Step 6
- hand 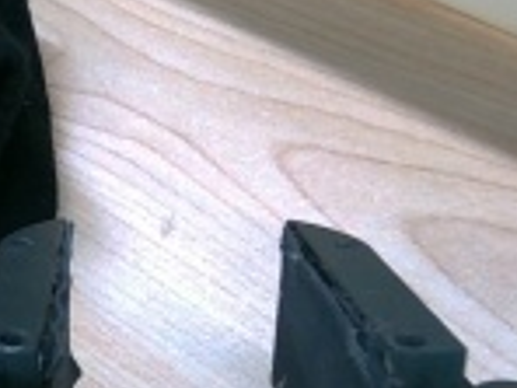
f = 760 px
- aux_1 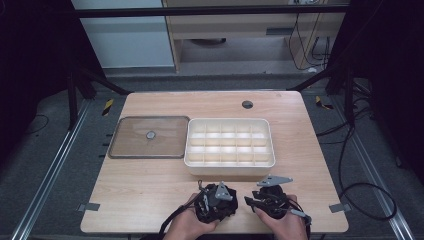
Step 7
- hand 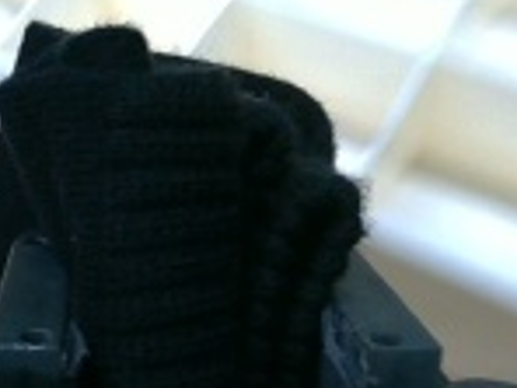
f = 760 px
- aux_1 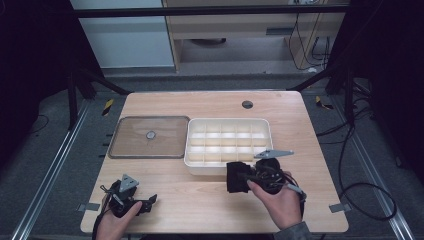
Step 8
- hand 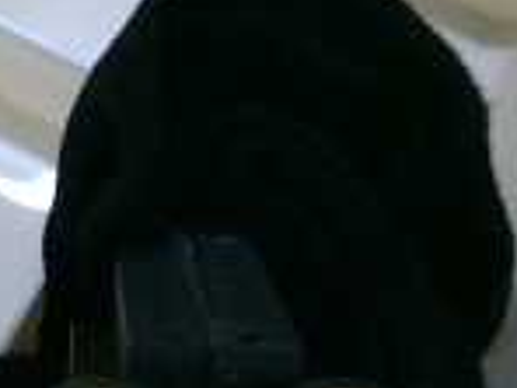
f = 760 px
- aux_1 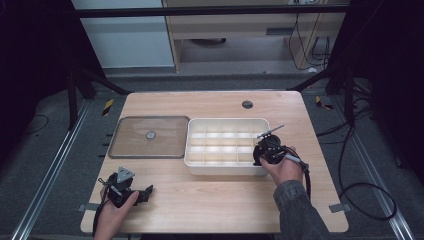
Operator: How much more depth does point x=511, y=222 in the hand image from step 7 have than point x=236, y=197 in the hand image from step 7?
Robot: 152mm
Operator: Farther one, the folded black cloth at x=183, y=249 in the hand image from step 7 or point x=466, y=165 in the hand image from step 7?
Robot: point x=466, y=165 in the hand image from step 7
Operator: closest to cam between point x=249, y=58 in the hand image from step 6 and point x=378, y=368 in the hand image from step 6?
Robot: point x=378, y=368 in the hand image from step 6
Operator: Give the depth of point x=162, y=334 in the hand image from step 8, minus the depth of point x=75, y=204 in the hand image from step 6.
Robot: -72mm
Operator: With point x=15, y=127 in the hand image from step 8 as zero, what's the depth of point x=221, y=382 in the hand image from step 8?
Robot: -75mm
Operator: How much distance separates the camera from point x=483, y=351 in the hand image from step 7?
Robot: 177mm
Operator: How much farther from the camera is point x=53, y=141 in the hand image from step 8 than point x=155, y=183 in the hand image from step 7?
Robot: 76mm
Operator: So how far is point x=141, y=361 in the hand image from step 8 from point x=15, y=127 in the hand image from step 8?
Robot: 90mm
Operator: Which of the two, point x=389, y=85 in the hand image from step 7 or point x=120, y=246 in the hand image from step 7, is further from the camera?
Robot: point x=389, y=85 in the hand image from step 7
